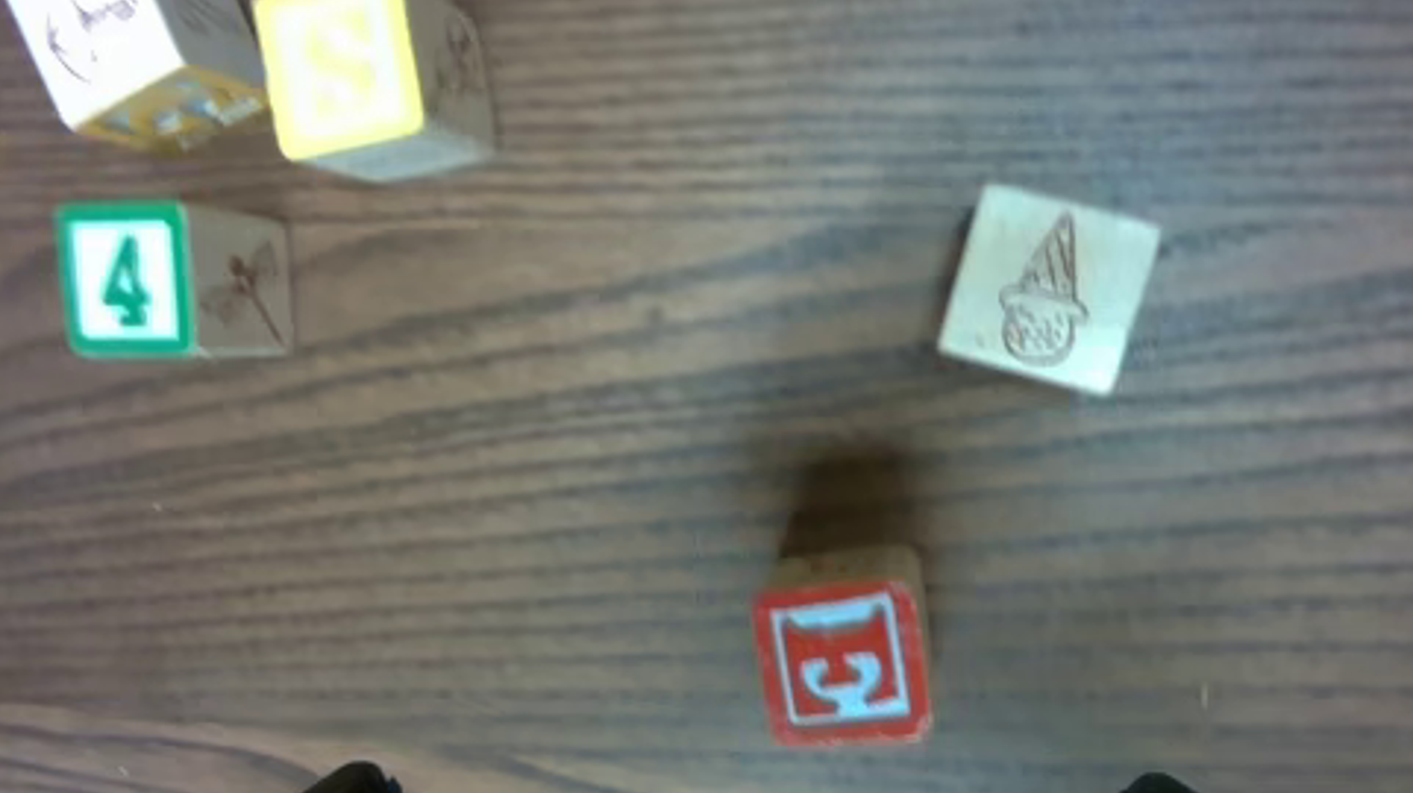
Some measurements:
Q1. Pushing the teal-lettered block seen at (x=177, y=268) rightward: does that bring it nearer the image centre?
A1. Yes

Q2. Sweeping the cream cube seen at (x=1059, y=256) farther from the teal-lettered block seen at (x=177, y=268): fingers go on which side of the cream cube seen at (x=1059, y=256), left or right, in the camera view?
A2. Left

